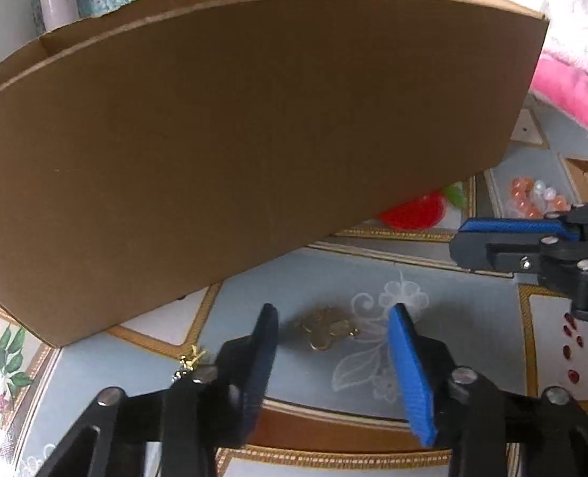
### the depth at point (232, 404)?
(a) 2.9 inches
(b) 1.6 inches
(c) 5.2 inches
a

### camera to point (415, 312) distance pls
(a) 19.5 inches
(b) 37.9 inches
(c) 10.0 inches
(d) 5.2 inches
d

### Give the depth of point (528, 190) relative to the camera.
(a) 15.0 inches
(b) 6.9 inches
b

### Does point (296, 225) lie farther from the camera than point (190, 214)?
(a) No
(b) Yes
b

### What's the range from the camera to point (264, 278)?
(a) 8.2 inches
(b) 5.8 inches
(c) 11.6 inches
b

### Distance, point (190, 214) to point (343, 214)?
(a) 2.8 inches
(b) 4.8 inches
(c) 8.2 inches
a

